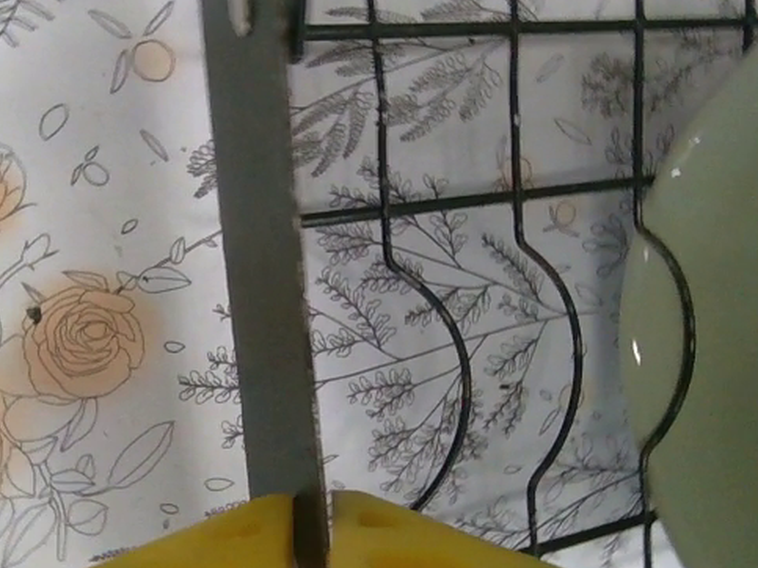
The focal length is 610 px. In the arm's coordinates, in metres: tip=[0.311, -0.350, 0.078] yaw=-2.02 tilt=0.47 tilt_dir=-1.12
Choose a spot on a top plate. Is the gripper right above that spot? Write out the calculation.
Top plate: pixel (719, 206)
Spot straight below the gripper: (233, 416)
Error right in the image ≈ 0.121 m
Error up in the image ≈ 0.049 m
Image right, in the arm's axes = (cos(yaw), sin(yaw)) = (cos(-2.02), sin(-2.02)) = (-0.434, -0.901)
Image up, in the arm's axes = (-sin(yaw), cos(yaw)) = (0.901, -0.434)
Move = error right × image right + error up × image up = 0.121 × (-0.434, -0.901) + 0.049 × (0.901, -0.434) = (-0.008, -0.130) m
Goal = tip + move = (0.311, -0.350) + (-0.008, -0.130) = (0.303, -0.480) m
Distance to move = √((-0.008)² + (-0.130)²) = 0.130 m
Lined up (within 0.02 m)? 0.130 ≥ 0.02, so no
